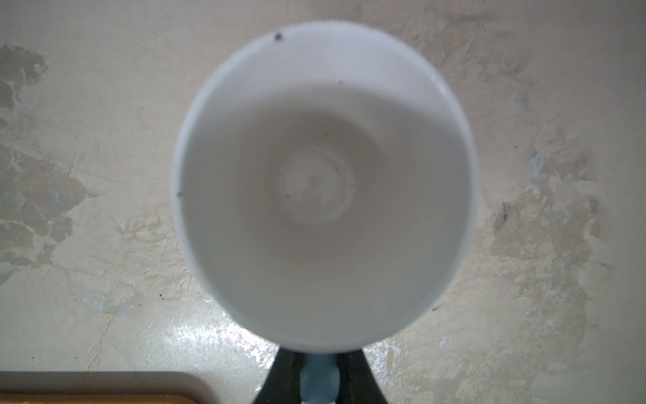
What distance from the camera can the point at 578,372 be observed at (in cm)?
18.1

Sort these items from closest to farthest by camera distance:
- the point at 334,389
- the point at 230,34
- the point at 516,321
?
the point at 334,389
the point at 230,34
the point at 516,321

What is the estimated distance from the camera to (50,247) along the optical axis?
6.65 inches

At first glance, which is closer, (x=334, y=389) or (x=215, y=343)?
(x=334, y=389)

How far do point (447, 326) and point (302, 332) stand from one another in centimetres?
16.3

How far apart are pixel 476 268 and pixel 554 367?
0.337 ft

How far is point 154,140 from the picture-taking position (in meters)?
0.162

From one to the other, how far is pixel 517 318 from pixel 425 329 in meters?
0.072

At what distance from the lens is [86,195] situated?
0.165m

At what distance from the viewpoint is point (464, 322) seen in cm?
17.6

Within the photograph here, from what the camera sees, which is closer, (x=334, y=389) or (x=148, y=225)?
(x=334, y=389)

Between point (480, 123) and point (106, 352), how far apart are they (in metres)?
0.325

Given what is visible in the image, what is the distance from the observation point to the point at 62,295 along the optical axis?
0.172m

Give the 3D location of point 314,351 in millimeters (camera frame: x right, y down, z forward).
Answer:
(-1, 39, 62)

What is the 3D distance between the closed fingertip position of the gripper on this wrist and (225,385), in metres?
0.143

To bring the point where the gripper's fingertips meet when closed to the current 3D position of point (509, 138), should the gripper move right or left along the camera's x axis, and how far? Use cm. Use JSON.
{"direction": "right", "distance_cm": 13.8}

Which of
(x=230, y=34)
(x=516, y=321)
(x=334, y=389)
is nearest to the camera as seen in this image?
(x=334, y=389)

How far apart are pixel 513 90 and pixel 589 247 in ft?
0.414

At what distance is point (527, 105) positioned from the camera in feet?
0.530

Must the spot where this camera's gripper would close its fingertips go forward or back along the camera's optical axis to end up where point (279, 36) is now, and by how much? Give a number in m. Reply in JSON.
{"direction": "back", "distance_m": 0.040}

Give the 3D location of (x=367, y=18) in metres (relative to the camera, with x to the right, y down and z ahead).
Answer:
(0.033, -0.115, 0.155)

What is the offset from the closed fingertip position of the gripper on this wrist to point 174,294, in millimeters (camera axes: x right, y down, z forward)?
(-109, 18, 78)

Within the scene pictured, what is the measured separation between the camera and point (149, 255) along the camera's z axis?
0.170 meters

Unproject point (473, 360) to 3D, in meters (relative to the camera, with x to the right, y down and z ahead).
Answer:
(0.122, 0.119, 0.179)

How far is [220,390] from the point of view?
0.591 ft

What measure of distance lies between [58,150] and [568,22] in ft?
1.206
